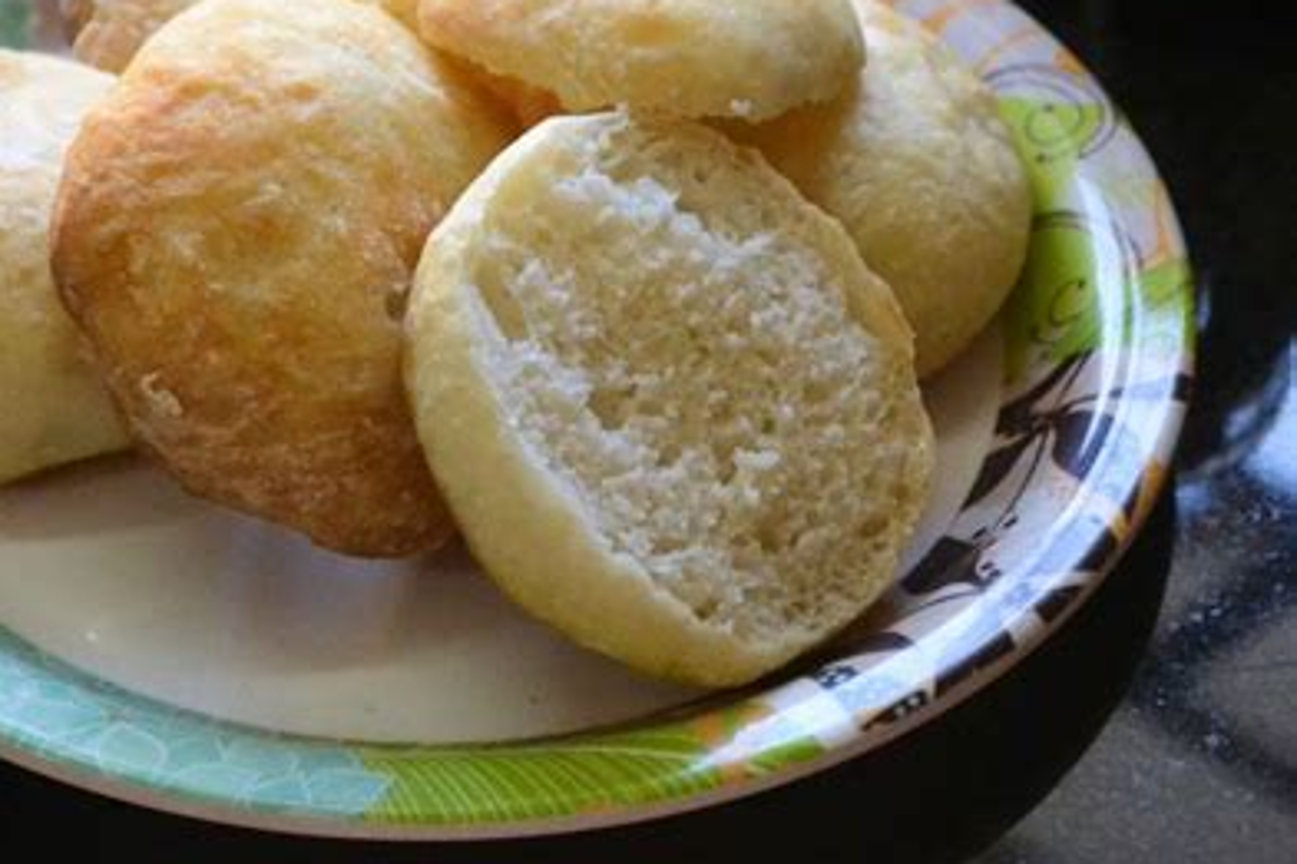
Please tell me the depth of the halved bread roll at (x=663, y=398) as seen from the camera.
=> 0.542 m
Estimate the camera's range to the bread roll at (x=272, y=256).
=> 0.543 m
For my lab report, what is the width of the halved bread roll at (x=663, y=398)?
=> 0.081 m
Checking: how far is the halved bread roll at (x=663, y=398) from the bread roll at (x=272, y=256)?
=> 0.058 m
